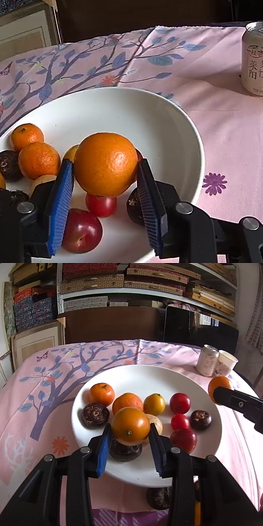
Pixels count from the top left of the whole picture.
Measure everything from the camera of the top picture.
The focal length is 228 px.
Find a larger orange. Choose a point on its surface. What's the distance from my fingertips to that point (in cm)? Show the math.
Where the fingertips would meet: pixel (108, 170), depth ≈ 12.9 cm
Larger orange: pixel (105, 163), depth ≈ 11.3 cm
Forward = object depth - fingertip depth = 11.3 - 12.9 = -1.6 cm
Right of the fingertips ≈ -0.1 cm
Down from the fingertips ≈ -0.8 cm
Straight-line distance = √(forward² + right² + down²) = √((-1.6)² + (-0.1)² + (-0.8)²) = 1.8 cm
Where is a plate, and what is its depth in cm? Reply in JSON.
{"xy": [178, 122], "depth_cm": 24.0}
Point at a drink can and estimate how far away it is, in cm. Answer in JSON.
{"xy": [262, 63], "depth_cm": 23.5}
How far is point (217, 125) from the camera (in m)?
0.252
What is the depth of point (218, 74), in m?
0.327
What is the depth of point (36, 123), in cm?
31.5
